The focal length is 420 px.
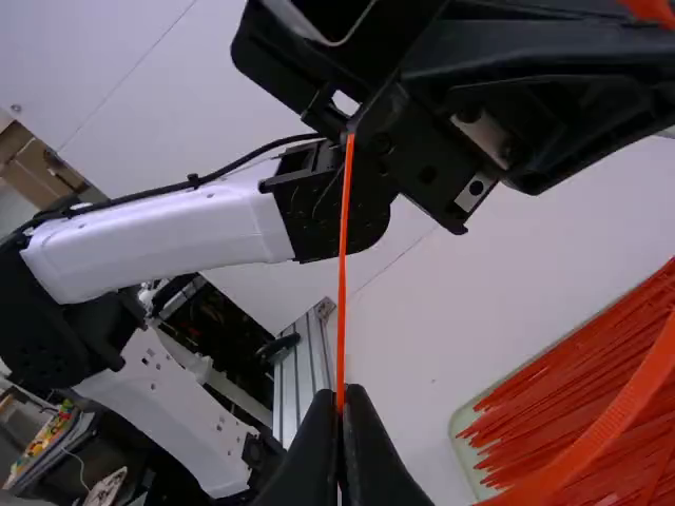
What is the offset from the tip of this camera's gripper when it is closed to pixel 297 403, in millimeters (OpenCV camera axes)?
(-71, 217, 620)

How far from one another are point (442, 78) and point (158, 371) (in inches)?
13.74

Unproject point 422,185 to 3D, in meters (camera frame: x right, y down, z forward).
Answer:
(0.032, -0.028, 0.157)

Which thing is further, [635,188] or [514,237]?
[514,237]

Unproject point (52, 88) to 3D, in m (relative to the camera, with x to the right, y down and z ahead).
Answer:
(-0.484, -0.287, 0.691)

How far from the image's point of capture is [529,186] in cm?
14.2

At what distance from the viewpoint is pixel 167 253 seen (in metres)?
0.27

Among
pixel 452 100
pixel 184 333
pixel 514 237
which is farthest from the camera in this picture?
pixel 184 333

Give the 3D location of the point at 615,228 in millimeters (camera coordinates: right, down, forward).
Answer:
(380, -41, 563)

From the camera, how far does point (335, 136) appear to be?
22.9 cm

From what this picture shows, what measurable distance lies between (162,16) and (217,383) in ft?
3.12

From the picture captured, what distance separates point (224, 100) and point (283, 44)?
57.7cm

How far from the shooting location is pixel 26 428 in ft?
7.34

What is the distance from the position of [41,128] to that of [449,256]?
0.76m

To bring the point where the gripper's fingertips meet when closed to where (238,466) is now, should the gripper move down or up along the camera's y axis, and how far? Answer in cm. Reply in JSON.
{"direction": "down", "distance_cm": 17.2}

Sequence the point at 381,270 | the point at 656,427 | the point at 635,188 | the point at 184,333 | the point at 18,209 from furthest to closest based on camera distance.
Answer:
the point at 18,209
the point at 184,333
the point at 381,270
the point at 635,188
the point at 656,427

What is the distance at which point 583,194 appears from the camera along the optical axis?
25.54 inches

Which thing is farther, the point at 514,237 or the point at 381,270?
the point at 381,270

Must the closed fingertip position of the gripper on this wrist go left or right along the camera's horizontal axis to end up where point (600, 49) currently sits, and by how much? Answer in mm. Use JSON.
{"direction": "right", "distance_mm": 52}

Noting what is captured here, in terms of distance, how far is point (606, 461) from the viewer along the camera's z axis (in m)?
0.38

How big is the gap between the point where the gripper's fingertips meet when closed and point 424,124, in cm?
9.7

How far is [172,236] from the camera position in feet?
0.88

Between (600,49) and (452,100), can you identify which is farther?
(452,100)

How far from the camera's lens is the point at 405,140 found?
0.14 meters

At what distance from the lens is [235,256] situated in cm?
26.8

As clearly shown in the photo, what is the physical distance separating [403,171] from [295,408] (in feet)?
2.09

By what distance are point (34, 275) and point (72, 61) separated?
57.3 centimetres
